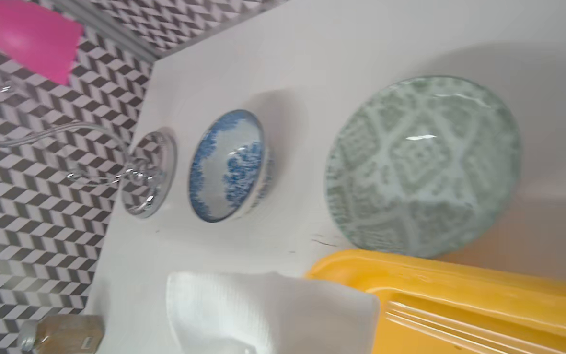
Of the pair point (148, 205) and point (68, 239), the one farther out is point (68, 239).
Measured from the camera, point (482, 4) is 29.4 cm away.
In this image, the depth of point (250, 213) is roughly 36.1 cm.
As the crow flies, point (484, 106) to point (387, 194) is 8.3 cm.
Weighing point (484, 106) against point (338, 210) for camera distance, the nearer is point (484, 106).
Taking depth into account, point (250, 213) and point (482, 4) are 26.6 cm apart.
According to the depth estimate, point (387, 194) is 26.5 cm from the camera.
